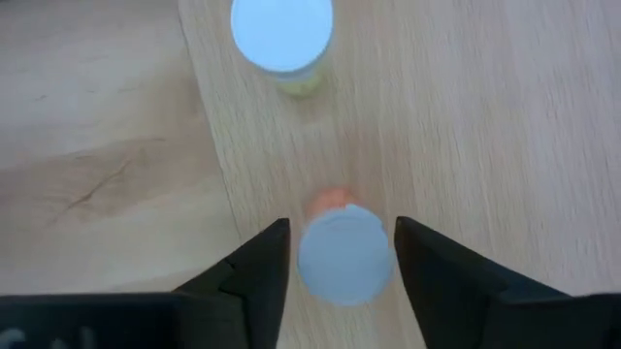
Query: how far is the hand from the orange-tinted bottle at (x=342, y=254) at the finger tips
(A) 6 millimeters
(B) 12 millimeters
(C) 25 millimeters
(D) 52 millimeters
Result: (C)
